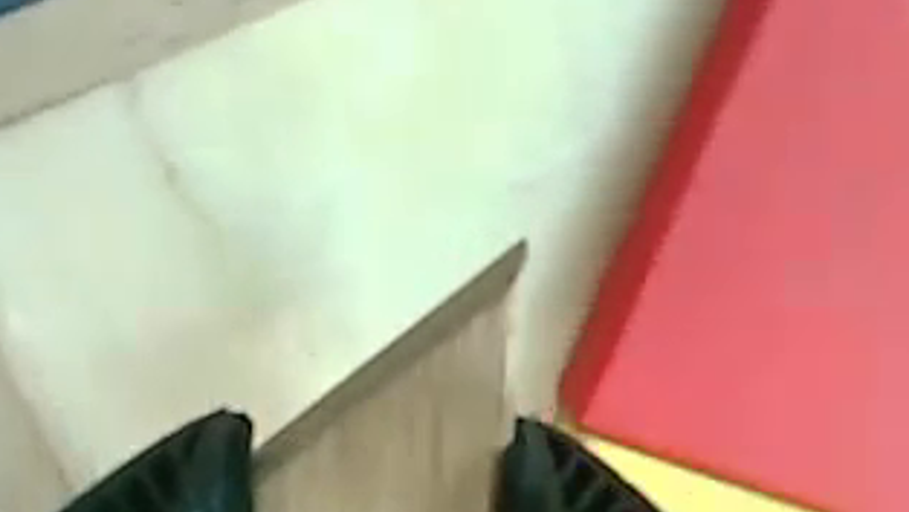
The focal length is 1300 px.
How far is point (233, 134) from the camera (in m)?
0.131
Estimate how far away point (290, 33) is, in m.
0.129
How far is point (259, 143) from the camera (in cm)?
13.1
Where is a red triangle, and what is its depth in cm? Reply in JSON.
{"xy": [803, 331], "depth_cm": 13.5}
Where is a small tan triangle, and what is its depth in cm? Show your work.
Pixel: (377, 481)
Endpoints: (258, 464), (491, 487)
Size in the image = √((491 − 258)² + (487 − 464)²) = 234 px
Physical size ≈ 2.0 cm
Depth = focal length × physical size ÷ size in the image = 1300 × 2.0 ÷ 234 = 11.1 cm
